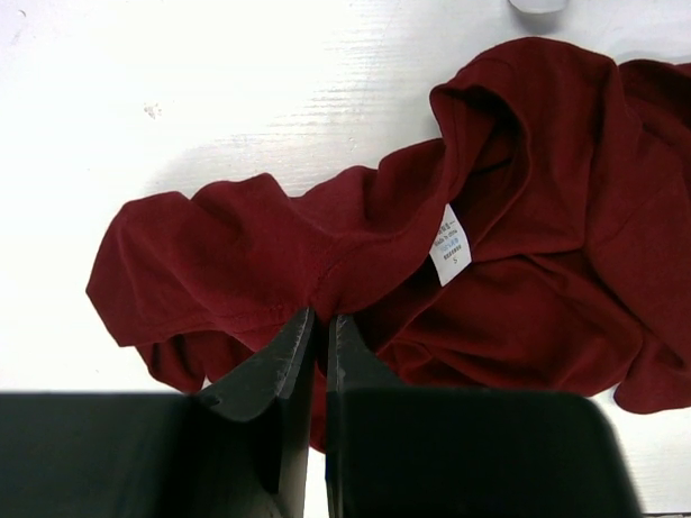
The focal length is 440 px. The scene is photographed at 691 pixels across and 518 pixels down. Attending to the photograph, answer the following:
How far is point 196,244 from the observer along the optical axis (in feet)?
0.766

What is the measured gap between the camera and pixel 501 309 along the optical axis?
0.264m

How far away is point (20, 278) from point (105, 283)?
9.9 centimetres

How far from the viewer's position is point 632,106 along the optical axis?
0.875ft

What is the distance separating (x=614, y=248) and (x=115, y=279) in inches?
11.52

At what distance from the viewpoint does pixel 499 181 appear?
25.5 centimetres

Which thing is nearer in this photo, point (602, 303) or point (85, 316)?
point (602, 303)

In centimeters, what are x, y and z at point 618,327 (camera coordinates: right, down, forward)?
(16.0, 4.0, 25.7)

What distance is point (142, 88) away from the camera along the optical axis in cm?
28.9

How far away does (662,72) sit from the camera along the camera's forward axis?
26.7 cm

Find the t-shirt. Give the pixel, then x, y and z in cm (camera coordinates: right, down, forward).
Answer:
[544, 217], at (11.2, -2.3, 24.9)

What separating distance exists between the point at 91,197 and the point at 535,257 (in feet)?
0.968

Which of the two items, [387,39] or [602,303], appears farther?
[387,39]

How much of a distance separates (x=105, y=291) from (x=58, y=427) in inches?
10.58

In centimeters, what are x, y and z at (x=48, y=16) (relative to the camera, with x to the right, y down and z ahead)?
(-19.3, -15.8, 28.2)

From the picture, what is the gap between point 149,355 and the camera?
28.5cm

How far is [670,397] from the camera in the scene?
0.282 m

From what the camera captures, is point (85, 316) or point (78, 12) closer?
point (78, 12)
